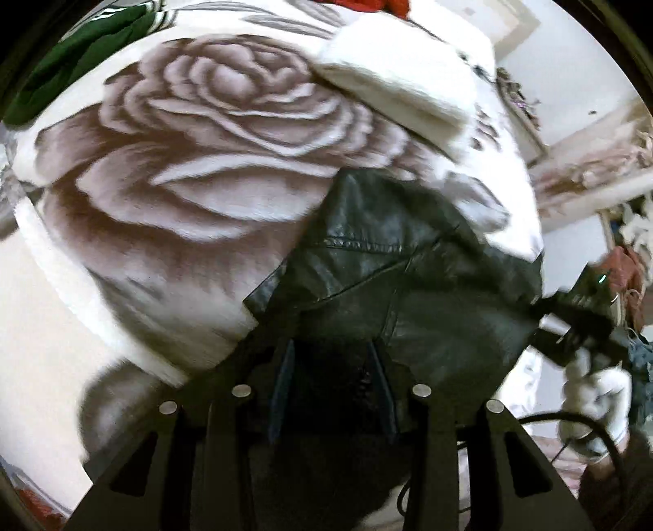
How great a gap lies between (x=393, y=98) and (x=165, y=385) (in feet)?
1.332

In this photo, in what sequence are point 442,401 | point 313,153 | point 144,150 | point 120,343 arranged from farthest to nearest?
1. point 313,153
2. point 144,150
3. point 120,343
4. point 442,401

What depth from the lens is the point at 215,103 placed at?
20.4 centimetres

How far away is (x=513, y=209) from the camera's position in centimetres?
42.2

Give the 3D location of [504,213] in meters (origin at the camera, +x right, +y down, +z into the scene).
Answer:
(0.344, -0.127, 0.395)

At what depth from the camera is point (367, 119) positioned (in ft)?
0.939

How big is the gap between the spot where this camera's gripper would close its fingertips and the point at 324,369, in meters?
0.052

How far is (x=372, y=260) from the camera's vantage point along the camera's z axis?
223 millimetres

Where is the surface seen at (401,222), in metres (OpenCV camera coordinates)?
(0.072, -0.056, 0.241)

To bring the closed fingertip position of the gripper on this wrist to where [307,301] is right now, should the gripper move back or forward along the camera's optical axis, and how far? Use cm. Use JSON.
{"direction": "forward", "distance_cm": 6.3}

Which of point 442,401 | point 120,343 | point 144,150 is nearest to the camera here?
point 442,401

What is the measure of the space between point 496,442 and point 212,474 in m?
0.074

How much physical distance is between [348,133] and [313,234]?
0.494 ft

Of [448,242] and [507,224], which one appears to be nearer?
[448,242]

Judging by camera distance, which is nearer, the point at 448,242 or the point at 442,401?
the point at 442,401

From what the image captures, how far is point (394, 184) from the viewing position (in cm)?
24.8

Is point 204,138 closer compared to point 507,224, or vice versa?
point 204,138

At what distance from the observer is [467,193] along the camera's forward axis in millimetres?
344

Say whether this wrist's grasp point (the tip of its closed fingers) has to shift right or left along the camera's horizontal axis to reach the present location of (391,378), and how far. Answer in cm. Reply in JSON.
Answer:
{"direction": "right", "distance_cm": 2.2}

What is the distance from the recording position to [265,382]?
3.07 inches

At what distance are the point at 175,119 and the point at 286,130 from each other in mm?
123

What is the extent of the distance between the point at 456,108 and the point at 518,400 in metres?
0.496

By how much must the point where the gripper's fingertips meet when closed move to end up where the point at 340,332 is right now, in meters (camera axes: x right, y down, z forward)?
(0.008, 0.007, 0.060)

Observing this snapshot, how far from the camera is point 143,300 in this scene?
0.150 metres

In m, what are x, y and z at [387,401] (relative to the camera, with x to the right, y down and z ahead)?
(0.019, 0.040, 0.073)

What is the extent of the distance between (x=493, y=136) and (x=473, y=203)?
34.2cm

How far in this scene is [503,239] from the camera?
0.370m
